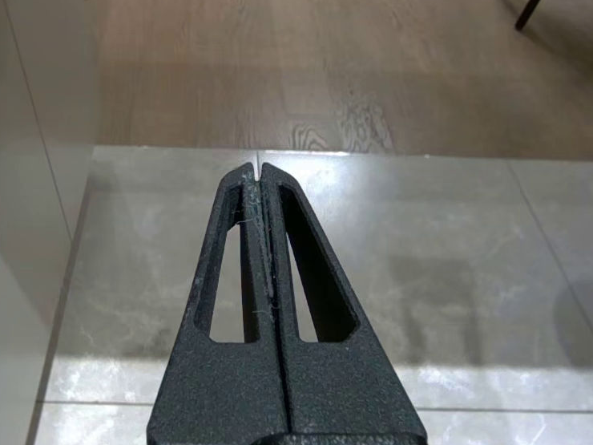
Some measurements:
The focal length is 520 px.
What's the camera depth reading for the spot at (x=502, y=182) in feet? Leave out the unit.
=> 4.4
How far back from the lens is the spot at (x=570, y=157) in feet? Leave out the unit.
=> 4.7
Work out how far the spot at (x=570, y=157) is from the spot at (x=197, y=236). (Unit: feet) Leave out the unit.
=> 3.2
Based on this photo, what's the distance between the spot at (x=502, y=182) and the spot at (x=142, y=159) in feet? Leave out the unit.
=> 2.8
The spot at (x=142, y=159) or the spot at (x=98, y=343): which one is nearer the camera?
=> spot at (x=98, y=343)
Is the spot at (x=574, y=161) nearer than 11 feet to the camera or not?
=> Yep.
